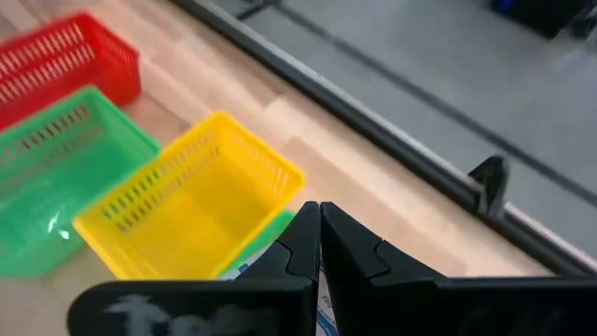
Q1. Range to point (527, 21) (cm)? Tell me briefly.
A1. From the viewpoint of this photo, point (527, 21) is 204.6cm away.

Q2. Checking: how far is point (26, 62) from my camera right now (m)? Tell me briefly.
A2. Point (26, 62) sits 0.334m from the camera.

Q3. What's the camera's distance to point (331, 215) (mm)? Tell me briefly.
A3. Seen from the camera, point (331, 215) lies at a depth of 98mm.

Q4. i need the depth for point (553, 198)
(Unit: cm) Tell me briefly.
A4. Measured from the camera, point (553, 198) is 141.4cm away.

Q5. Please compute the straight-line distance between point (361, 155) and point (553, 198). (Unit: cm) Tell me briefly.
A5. Straight-line distance, point (361, 155) to point (553, 198): 155.8cm.

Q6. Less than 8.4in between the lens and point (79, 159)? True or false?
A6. False

